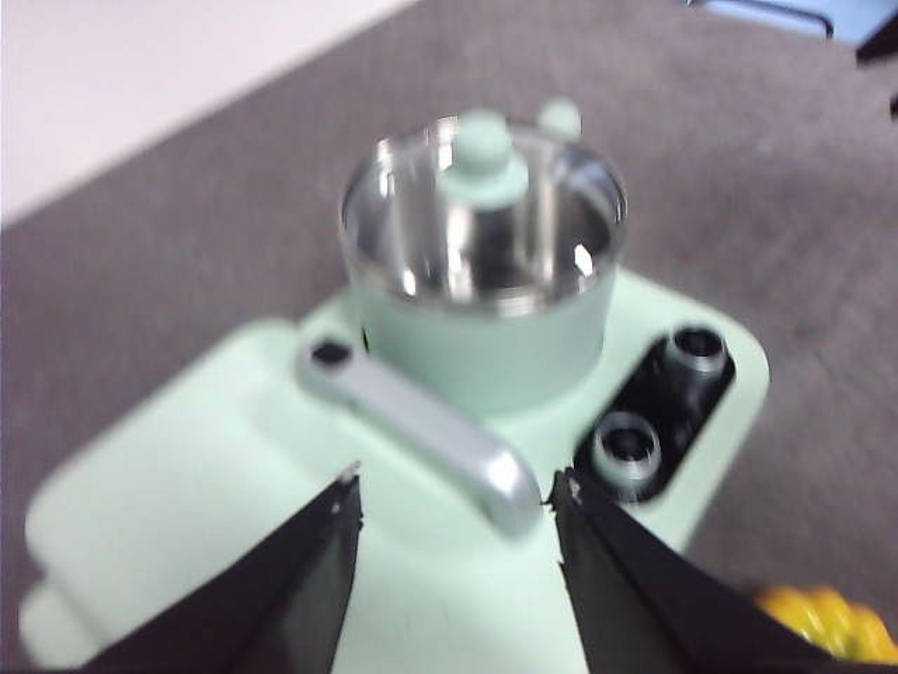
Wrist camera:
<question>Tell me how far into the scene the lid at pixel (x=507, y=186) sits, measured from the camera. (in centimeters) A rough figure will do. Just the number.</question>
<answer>33</answer>
